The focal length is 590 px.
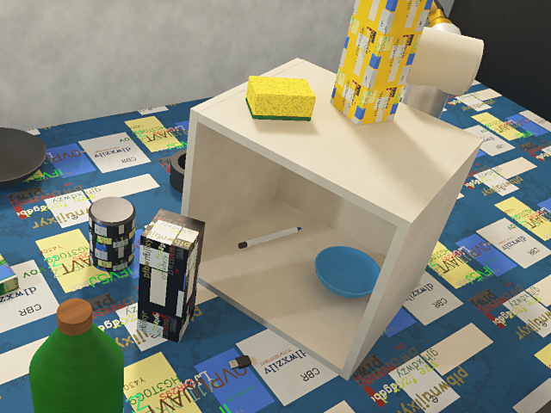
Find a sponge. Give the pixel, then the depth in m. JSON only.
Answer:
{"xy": [280, 98], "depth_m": 0.824}

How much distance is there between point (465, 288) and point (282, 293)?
36.4cm

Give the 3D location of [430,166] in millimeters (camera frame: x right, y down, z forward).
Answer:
(217, -56, 817)

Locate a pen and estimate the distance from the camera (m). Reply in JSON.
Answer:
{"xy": [269, 237], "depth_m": 1.091}

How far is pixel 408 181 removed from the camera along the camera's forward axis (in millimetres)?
777

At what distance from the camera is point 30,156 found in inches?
46.25

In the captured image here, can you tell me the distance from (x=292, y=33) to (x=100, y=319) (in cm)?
97.5

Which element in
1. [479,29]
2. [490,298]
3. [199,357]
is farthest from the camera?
[479,29]

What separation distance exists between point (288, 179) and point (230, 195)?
0.17 meters

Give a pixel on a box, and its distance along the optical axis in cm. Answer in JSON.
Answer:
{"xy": [169, 274], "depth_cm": 81.4}

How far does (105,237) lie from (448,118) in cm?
110.5

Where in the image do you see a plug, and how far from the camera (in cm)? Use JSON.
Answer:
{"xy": [240, 362], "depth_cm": 87.8}

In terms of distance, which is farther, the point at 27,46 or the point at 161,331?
the point at 27,46

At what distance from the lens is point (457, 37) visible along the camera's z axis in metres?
0.93

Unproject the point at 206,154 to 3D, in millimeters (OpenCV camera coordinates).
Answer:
(-106, -80, 897)

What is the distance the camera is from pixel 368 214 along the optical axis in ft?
3.59

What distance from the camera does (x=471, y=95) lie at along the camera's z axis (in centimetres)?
182.3

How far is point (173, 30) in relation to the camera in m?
1.34

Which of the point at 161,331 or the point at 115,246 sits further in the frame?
the point at 115,246

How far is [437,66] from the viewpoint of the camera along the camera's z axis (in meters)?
0.93

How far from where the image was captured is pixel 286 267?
1050mm
